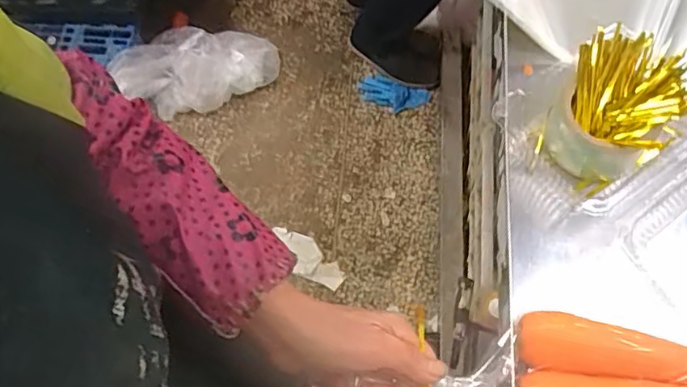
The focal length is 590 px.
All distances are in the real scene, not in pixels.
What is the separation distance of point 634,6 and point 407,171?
0.908m

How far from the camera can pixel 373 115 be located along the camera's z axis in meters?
1.559

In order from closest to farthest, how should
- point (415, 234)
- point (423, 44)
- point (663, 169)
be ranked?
point (663, 169)
point (415, 234)
point (423, 44)

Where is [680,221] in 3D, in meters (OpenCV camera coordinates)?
(0.317, 0.026, 0.522)

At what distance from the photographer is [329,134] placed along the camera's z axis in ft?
5.105

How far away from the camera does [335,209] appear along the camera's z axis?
147.6 cm

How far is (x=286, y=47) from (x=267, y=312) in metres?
1.352

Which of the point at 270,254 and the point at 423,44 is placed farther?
the point at 423,44

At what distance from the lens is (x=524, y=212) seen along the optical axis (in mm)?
566

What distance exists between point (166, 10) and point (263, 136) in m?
0.394

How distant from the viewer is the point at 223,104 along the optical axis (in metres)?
1.596

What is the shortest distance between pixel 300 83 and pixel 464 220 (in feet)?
1.919

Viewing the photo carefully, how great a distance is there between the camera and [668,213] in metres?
0.516

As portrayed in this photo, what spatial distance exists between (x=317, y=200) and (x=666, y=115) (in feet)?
3.452

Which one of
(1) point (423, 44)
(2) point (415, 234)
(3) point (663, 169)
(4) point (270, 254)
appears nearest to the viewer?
(4) point (270, 254)

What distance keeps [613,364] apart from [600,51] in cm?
28.2

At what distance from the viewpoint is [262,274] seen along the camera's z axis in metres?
0.420

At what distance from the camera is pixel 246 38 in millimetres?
1595

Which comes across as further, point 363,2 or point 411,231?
point 363,2

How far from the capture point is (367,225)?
57.34 inches

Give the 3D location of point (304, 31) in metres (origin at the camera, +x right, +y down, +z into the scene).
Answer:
(-0.104, -0.448, 1.675)

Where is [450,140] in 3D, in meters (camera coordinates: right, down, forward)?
(0.278, -0.138, 1.505)

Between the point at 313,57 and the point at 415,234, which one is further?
the point at 313,57
